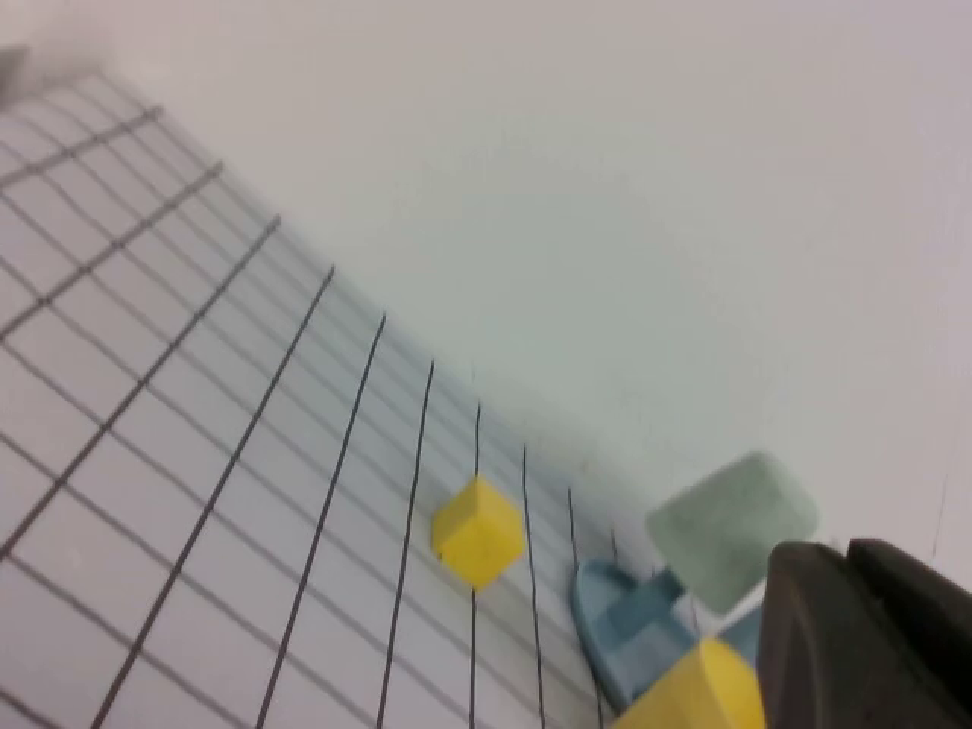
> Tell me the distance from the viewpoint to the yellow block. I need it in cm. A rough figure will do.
~46 cm
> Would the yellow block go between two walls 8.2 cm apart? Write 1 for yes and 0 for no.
1
